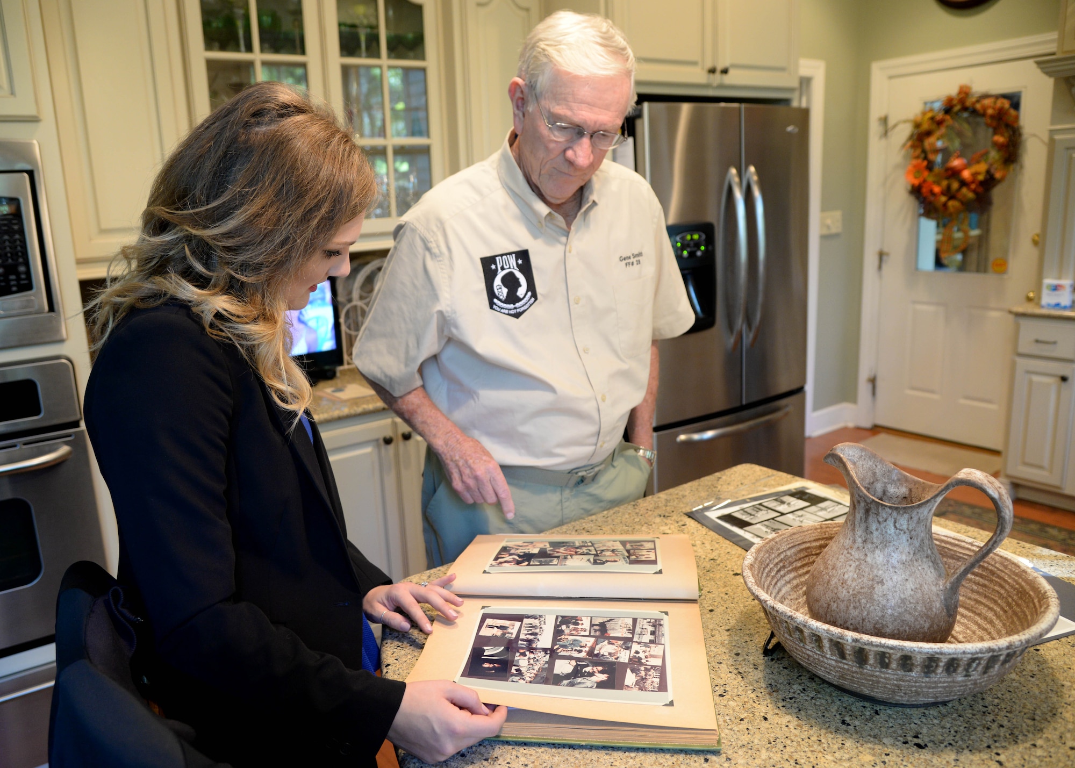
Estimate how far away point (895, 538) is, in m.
0.783
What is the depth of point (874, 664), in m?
0.784
